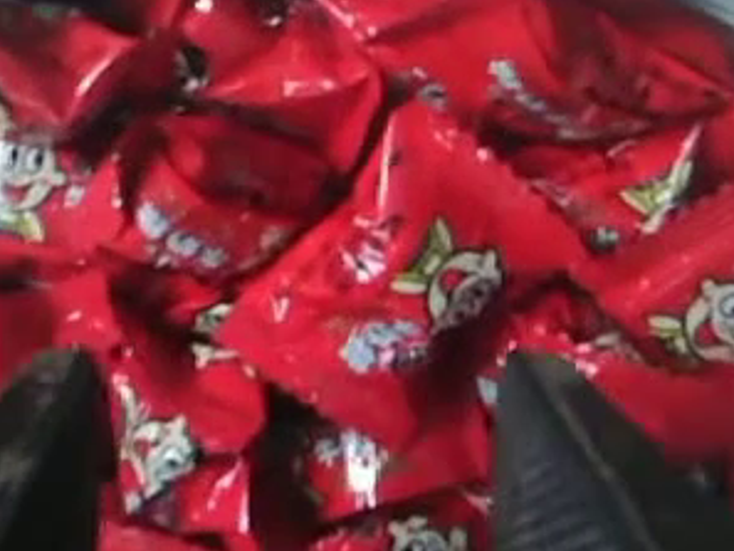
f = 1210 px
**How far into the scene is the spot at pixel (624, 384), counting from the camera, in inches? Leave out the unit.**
6

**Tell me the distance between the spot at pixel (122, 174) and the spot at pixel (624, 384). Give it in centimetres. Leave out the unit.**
7

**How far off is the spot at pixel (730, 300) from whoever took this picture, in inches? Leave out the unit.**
6

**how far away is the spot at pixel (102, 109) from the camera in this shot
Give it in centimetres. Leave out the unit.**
15

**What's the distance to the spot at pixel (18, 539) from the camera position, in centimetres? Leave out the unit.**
9

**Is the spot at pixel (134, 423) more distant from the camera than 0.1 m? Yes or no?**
yes

